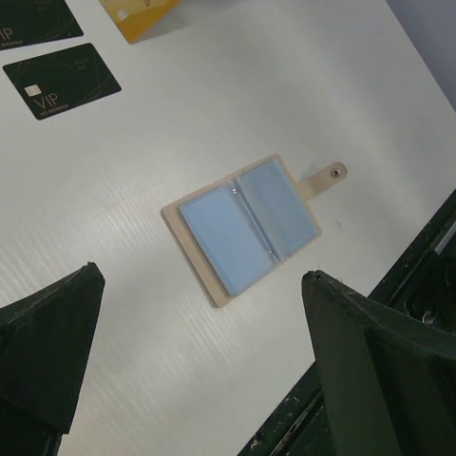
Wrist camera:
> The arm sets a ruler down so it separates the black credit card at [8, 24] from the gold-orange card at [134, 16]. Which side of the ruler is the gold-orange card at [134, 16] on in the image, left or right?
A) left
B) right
B) right
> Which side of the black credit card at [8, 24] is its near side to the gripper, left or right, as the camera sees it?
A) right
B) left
A) right
